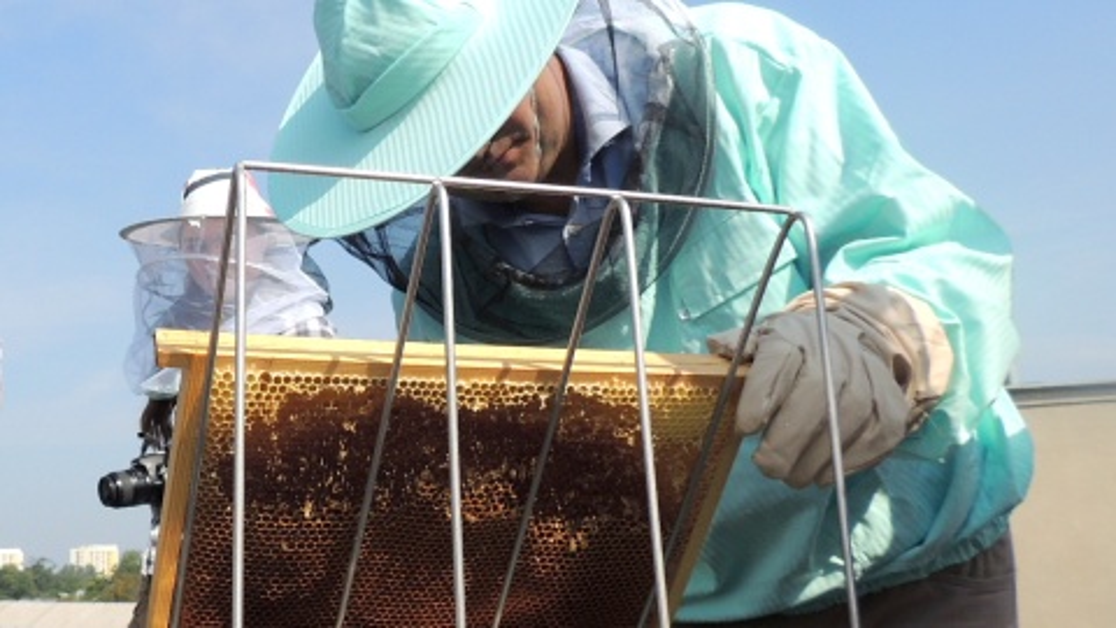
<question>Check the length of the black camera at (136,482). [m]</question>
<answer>0.108</answer>
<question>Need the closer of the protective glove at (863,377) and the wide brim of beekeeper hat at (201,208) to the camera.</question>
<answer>protective glove</answer>
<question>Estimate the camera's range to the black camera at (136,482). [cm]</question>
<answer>367.0</answer>
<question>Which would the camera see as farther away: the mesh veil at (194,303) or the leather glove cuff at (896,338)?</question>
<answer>mesh veil</answer>
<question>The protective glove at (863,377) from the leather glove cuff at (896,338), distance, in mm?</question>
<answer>73</answer>
